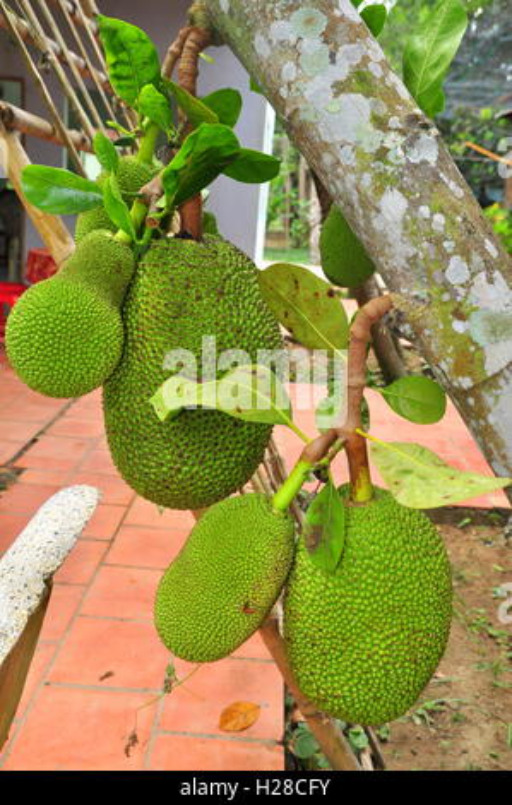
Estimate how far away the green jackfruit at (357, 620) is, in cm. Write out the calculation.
Endpoints: (375, 487), (375, 725)
True span ≈ 13.3 cm
Apparent span = 725 - 487 = 238 px
Focal length ≈ 790 px
Depth = focal length * true span / apparent span = 790 * 13.3 / 238 = 44.1 cm
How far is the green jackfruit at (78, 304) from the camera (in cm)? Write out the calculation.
Endpoints: (85, 236), (85, 395)
True span ≈ 8.4 cm
Apparent span = 395 - 236 = 159 px
Depth = focal length * true span / apparent span = 790 * 8.4 / 159 = 41.7 cm
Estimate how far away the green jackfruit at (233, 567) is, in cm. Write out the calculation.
Endpoints: (271, 498), (172, 654)
True span ≈ 10.5 cm
Apparent span = sqrt((271 - 172)^2 + (654 - 498)^2) = 185 px
Depth = focal length * true span / apparent span = 790 * 10.5 / 185 = 44.8 cm
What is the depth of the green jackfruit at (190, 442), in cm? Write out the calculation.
Endpoints: (205, 237), (178, 510)
True span ≈ 16.4 cm
Apparent span = sqrt((205 - 178)^2 + (510 - 237)^2) = 274 px
Depth = focal length * true span / apparent span = 790 * 16.4 / 274 = 47.3 cm
